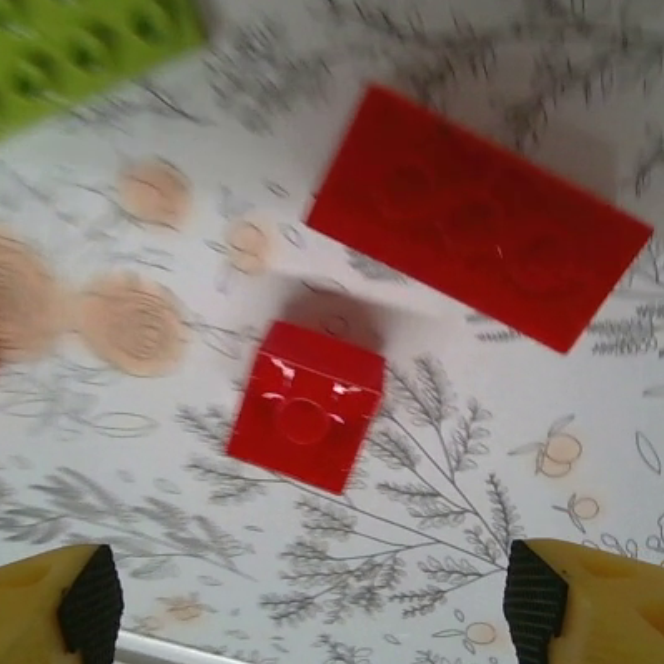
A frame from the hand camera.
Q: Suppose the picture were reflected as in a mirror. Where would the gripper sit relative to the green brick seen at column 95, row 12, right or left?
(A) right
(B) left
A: B
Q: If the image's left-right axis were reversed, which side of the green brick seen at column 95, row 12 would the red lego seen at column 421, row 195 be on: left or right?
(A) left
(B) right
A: A
